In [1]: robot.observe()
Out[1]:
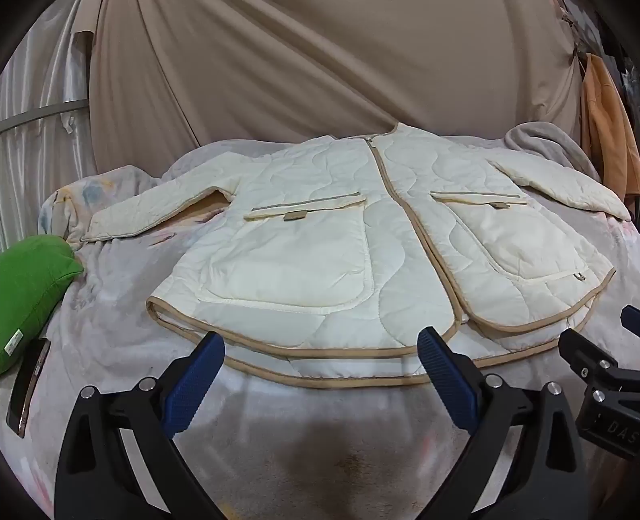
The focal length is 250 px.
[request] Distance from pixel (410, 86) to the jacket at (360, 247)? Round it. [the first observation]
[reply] 54 centimetres.
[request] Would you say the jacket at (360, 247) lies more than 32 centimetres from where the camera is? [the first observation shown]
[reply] Nope.
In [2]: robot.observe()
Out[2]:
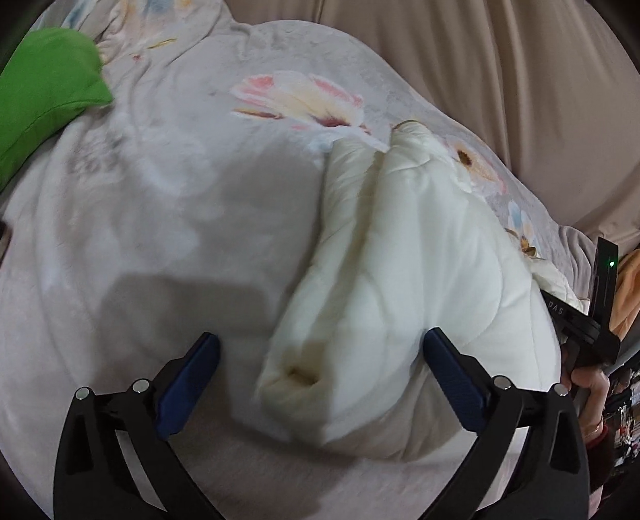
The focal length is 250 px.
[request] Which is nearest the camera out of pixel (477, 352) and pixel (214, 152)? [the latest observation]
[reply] Pixel (477, 352).
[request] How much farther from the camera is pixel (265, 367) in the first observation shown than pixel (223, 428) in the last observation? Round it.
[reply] 4 centimetres.
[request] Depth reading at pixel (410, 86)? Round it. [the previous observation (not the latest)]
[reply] 48 centimetres.
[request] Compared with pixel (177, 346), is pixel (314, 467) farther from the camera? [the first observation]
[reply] Nope.
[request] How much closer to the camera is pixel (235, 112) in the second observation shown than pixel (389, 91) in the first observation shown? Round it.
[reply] 28 centimetres.
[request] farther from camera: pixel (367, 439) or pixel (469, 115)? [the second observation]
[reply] Pixel (469, 115).
